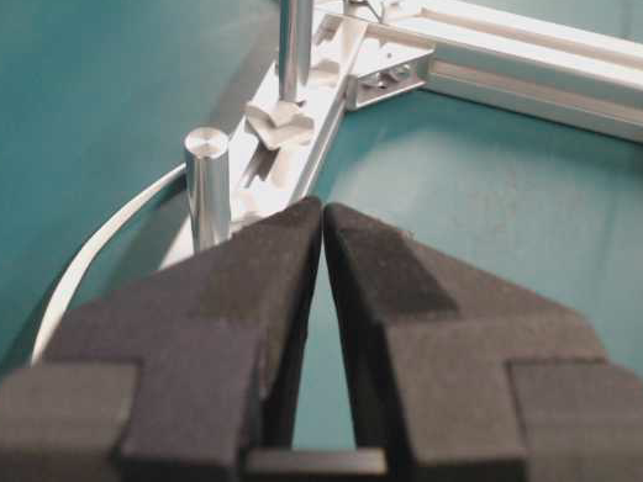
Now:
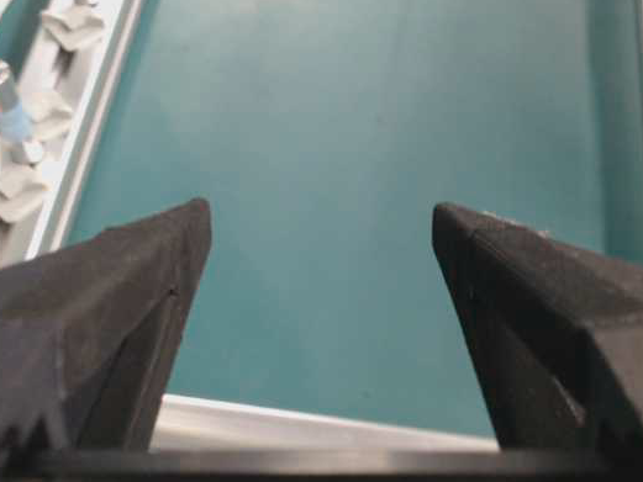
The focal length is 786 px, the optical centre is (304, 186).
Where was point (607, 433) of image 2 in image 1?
on the gripper
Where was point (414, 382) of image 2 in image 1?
out of view
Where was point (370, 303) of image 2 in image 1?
out of view
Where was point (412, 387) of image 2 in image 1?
out of view
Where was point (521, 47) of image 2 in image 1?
out of view
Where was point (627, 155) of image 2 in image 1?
out of view
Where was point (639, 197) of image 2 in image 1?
out of view
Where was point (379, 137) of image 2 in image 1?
out of view
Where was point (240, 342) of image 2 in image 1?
out of view
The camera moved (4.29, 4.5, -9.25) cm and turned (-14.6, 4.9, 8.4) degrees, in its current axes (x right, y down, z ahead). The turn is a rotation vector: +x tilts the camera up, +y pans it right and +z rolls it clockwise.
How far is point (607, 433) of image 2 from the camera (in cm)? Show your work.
In image 1: it moves with the camera, so can't triangulate
Depth by eye ≈ 8.6 cm
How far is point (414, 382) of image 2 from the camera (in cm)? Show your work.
In image 1: out of view, so can't triangulate
Depth by eye ≈ 29.6 cm
